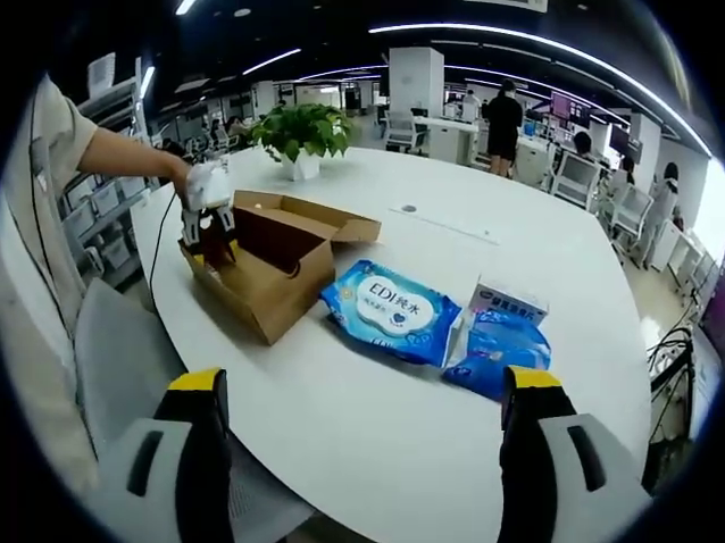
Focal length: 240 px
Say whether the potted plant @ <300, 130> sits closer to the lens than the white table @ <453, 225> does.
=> no
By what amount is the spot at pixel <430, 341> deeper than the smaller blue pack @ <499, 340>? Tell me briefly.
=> 1.4 inches.
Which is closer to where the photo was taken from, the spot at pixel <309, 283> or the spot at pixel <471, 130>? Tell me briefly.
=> That's the spot at pixel <309, 283>.
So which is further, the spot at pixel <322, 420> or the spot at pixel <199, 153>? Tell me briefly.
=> The spot at pixel <199, 153> is the farther one.
